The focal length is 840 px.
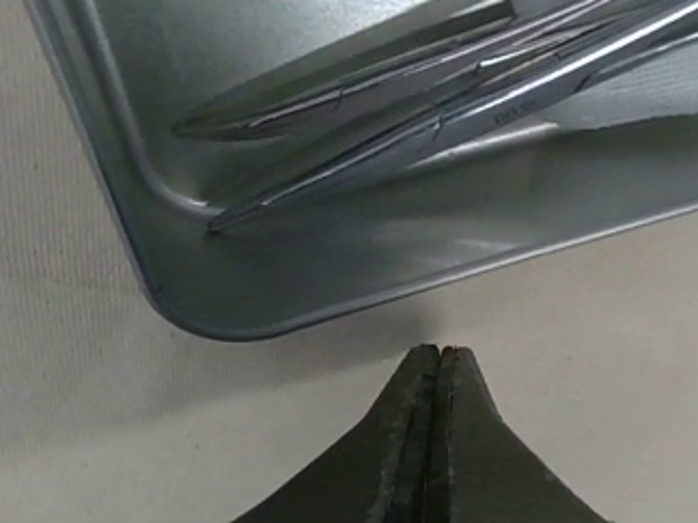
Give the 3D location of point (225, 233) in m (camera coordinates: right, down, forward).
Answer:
(-0.017, -0.004, 0.126)

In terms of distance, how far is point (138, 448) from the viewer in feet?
0.513

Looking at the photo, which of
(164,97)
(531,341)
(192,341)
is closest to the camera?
(164,97)

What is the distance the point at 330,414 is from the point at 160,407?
0.031 m

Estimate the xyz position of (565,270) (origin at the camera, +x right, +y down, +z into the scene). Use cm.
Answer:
(4.1, 0.2, 15.5)

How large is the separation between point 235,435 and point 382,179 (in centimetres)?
6.1

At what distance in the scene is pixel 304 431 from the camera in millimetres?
164

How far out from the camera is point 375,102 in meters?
0.123

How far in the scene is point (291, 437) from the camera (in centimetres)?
16.4

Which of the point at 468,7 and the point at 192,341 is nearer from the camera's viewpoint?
the point at 468,7

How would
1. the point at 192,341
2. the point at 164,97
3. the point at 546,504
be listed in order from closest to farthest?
the point at 546,504
the point at 164,97
the point at 192,341

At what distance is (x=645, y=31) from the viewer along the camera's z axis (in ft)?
0.384

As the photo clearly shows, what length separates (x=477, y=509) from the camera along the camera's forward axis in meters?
0.080

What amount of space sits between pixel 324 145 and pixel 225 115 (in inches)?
0.58

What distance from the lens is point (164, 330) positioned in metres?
0.142

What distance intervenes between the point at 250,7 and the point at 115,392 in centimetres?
7.0

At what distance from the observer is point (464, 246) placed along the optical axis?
119 mm

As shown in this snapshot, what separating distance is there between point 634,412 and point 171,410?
0.102 metres

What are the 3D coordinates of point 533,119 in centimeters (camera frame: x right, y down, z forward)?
(2.9, -2.2, 13.0)

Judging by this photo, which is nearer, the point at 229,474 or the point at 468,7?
the point at 468,7

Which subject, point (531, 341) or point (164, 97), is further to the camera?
point (531, 341)

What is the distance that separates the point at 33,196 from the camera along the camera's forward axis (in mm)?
122

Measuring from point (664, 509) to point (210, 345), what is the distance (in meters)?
0.139
